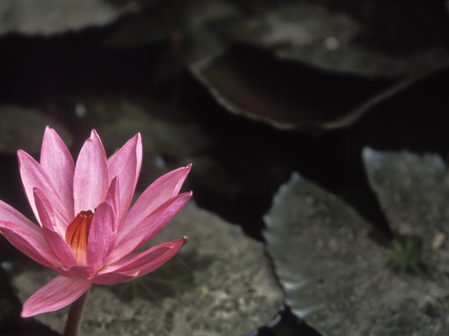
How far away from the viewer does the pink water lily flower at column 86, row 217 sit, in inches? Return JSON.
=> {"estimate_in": 11.2}
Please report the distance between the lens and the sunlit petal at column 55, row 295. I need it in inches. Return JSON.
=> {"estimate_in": 10.7}
